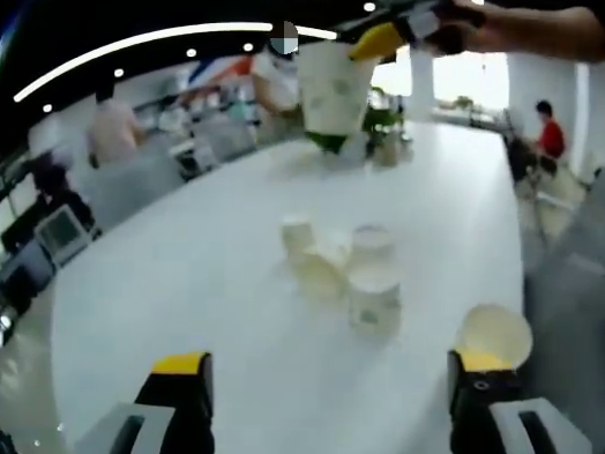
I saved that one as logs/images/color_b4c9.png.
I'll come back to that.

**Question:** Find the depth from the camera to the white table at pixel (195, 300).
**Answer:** about 14.8 inches

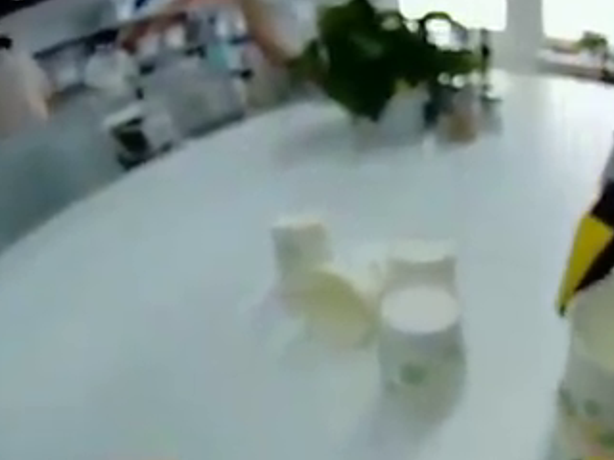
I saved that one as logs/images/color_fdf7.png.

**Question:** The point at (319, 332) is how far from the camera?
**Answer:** about 14.0 inches

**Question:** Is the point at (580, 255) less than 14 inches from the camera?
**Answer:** yes

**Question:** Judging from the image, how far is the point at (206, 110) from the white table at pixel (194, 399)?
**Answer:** about 100.3 inches

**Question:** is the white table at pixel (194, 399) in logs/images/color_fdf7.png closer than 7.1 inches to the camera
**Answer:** no

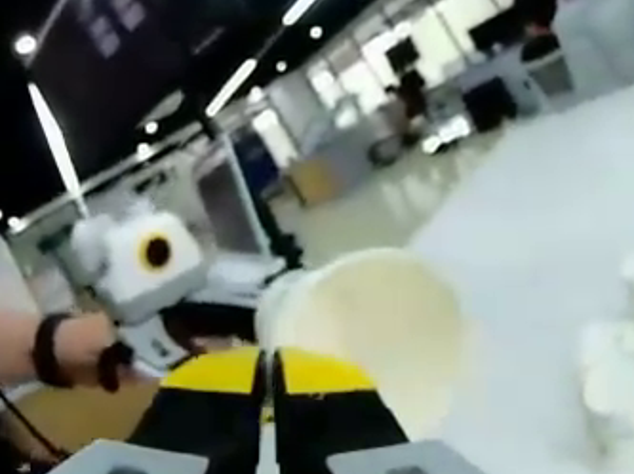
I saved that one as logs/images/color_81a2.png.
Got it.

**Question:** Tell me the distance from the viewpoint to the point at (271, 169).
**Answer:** about 236.4 inches

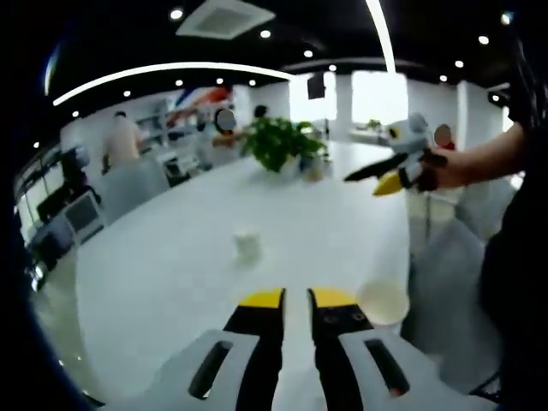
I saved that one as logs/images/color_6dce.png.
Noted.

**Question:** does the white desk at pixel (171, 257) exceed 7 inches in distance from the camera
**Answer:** yes

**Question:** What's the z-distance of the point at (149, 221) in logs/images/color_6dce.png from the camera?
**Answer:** about 24.0 inches

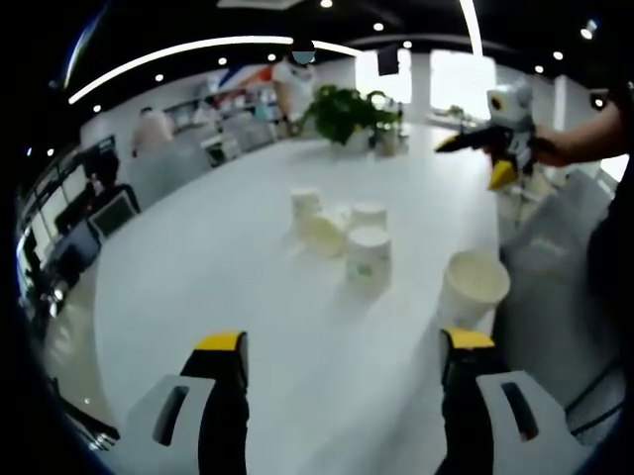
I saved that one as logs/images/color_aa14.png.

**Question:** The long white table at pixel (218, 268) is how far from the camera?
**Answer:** about 13.6 inches

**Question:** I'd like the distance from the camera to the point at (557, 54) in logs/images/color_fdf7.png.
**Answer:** about 115.4 inches

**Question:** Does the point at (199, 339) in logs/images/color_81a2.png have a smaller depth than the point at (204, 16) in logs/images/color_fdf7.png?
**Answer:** yes

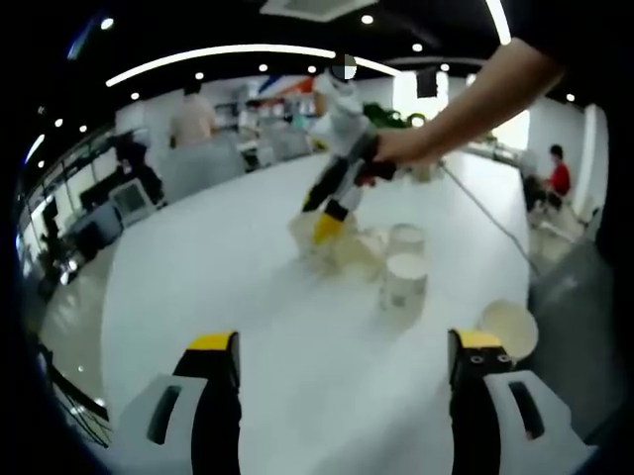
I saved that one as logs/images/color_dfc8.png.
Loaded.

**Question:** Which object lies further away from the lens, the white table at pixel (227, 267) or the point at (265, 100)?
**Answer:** the point at (265, 100)

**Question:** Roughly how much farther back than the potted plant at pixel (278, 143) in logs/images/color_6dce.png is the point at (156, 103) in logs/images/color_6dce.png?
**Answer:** about 94.7 inches

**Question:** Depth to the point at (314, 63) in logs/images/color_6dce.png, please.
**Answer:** about 152.9 inches

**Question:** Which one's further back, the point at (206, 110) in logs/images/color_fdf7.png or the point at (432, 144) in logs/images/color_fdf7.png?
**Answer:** the point at (206, 110) in logs/images/color_fdf7.png

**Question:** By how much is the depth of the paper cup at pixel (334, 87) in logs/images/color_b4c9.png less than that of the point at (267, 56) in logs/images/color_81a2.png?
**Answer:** 211.9 inches

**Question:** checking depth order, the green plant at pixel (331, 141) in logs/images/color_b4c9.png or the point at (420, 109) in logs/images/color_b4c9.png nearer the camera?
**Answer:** the green plant at pixel (331, 141) in logs/images/color_b4c9.png

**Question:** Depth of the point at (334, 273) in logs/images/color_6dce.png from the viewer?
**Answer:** about 14.7 inches

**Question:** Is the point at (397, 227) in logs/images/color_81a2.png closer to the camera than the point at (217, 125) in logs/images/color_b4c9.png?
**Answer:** no

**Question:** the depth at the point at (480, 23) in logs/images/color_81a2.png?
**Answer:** about 165.8 inches

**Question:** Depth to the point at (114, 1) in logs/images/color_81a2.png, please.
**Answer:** about 22.8 inches

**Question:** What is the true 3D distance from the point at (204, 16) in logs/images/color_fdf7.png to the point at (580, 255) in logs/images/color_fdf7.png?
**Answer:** about 188.7 inches

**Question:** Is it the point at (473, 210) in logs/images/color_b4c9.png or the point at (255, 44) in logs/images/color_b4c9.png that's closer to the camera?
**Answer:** the point at (473, 210) in logs/images/color_b4c9.png

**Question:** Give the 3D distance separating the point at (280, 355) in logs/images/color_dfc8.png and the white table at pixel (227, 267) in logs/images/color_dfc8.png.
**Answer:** about 8.8 inches

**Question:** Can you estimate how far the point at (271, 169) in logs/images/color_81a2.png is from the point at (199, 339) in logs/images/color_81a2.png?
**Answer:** about 229.8 inches

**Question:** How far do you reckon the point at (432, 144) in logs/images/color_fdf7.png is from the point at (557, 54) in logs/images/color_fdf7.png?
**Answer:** about 126.8 inches

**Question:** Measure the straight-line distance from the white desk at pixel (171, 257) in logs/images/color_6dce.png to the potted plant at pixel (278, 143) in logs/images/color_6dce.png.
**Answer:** about 23.1 inches

